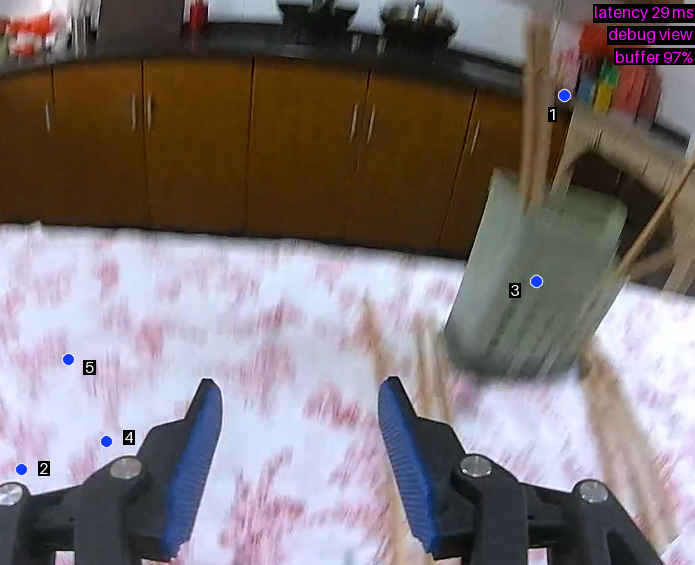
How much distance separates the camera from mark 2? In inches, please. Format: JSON {"result_in": 6.7}
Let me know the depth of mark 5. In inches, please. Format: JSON {"result_in": 9.8}
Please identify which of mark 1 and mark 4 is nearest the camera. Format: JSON {"result": "mark 4"}
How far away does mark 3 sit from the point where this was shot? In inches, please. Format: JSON {"result_in": 10.1}
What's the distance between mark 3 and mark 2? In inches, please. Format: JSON {"result_in": 13.8}
